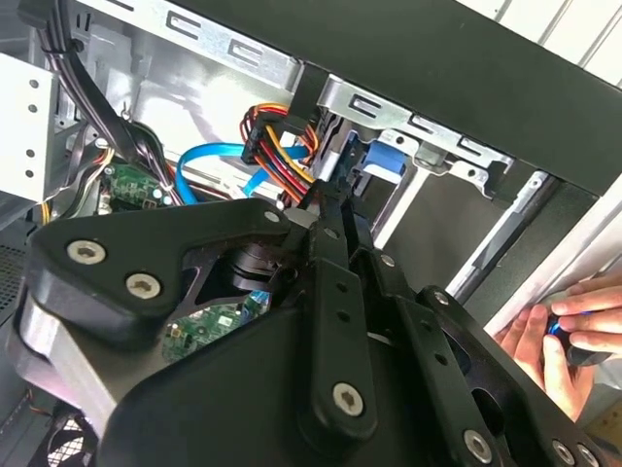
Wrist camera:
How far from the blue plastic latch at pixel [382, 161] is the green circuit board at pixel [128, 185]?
about 24.4 cm
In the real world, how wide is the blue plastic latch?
about 1.7 cm
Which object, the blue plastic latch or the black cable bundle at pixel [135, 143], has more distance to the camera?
the black cable bundle
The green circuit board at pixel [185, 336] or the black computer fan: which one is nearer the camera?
the black computer fan
